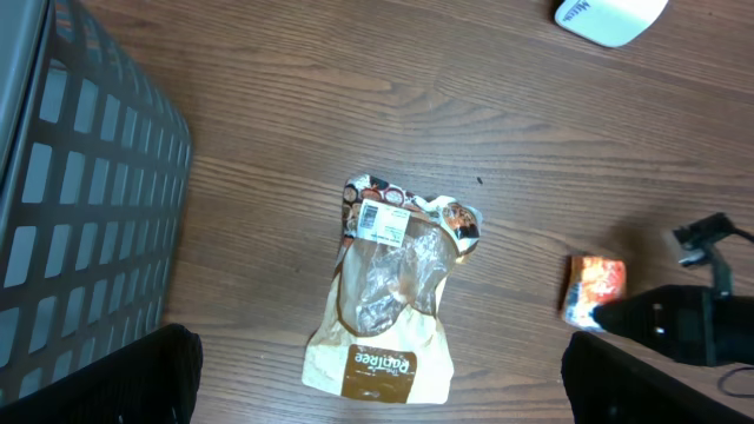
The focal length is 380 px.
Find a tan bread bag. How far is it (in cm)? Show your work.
Position in the image: (378, 357)
Edge pixels: (370, 400), (418, 197)
Size in pixels = √((418 - 370)² + (400 - 197)²) = 209 px
Real size ≈ 21.0 cm
Distance from the camera = focal length × real size / size in pixels = 380 × 21.0 / 209 = 38.2 cm
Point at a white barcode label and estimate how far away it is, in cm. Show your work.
Position in the image: (383, 218)
Edge pixels: (359, 217), (405, 229)
Size in pixels = √((405 - 359)² + (229 - 217)²) = 48 px
Real size ≈ 4.7 cm
Distance from the camera = focal length × real size / size in pixels = 380 × 4.7 / 48 = 37.2 cm
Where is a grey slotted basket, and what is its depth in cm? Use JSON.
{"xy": [96, 146], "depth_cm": 20.7}
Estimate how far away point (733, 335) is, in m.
0.305
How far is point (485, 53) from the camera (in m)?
0.421
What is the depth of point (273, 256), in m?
0.397
